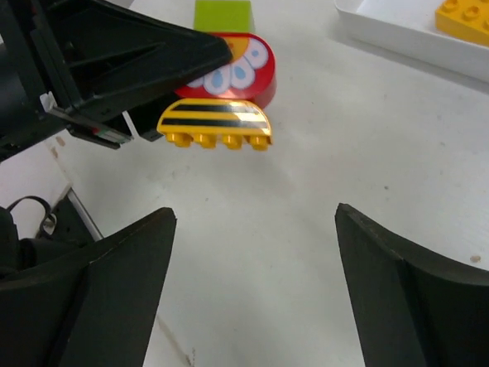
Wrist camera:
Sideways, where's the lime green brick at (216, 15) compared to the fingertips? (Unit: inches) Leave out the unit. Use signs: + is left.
0.9
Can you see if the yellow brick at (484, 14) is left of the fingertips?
No.
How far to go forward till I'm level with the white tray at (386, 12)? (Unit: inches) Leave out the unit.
7.8
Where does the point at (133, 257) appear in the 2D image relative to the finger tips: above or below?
Below.
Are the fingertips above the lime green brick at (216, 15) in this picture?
No.
